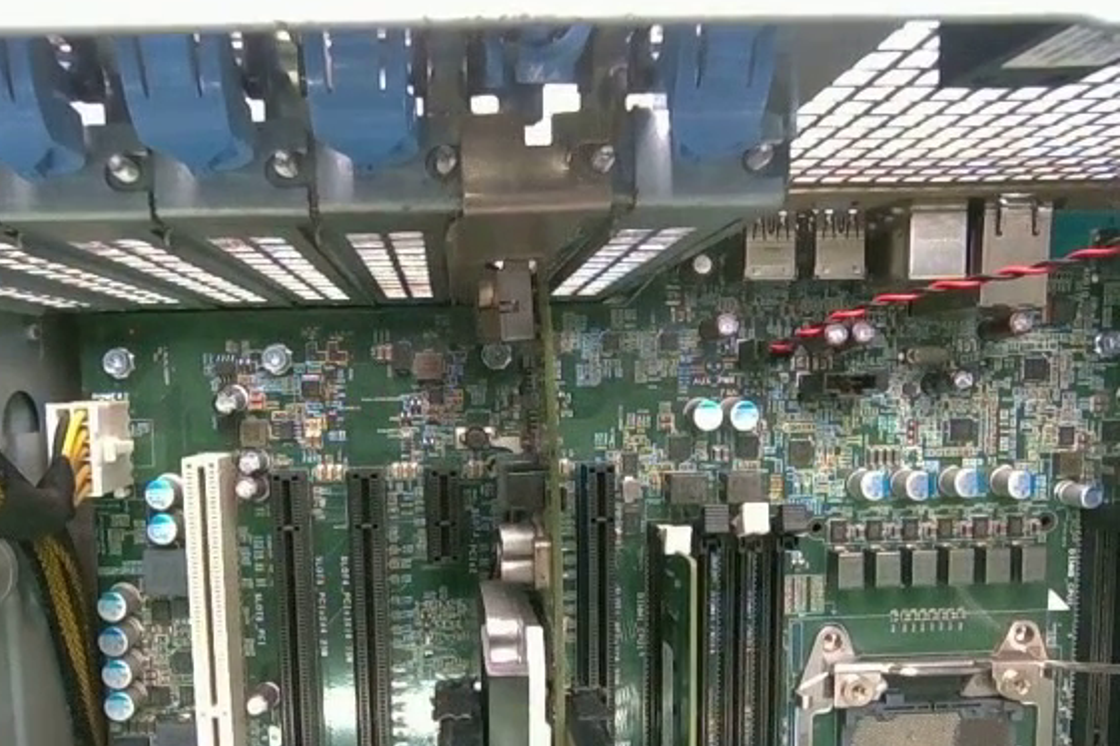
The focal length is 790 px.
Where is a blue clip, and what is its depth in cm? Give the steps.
Position in the image: (358, 80)
Opposite edges: (309, 102), (414, 92)
Size in the image = √((414 - 309)² + (102 - 92)²) = 105 px
True size ≈ 1.2 cm
Distance = focal length × true size / size in the image = 790 × 1.2 / 105 = 9.0 cm
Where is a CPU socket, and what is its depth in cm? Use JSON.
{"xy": [931, 739], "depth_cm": 22.2}
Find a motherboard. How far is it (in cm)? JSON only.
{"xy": [402, 399], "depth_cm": 21.2}
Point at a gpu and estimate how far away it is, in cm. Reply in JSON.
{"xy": [518, 699], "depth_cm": 13.4}
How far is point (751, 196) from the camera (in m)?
0.102
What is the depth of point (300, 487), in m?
0.208
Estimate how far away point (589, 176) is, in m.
0.101
